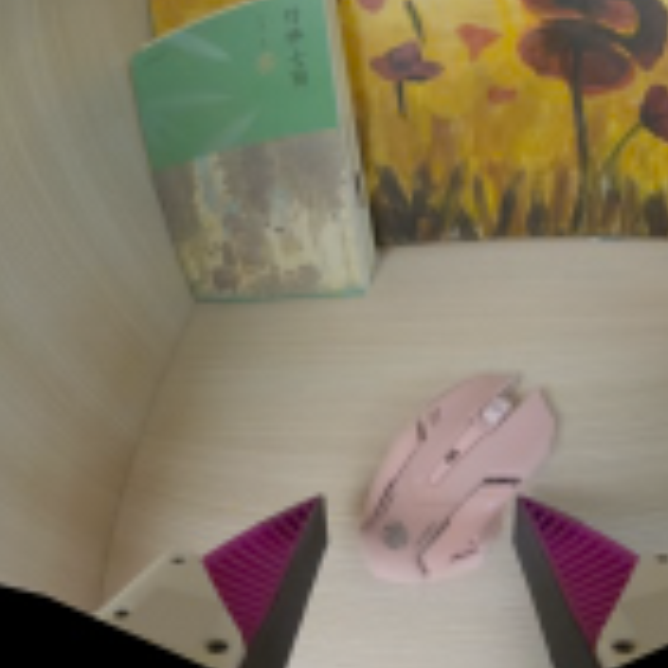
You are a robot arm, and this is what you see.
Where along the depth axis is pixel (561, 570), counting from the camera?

0.088 meters

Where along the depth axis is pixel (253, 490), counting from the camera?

0.238 meters

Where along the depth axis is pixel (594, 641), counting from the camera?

0.055 meters

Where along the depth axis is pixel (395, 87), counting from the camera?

0.259 meters

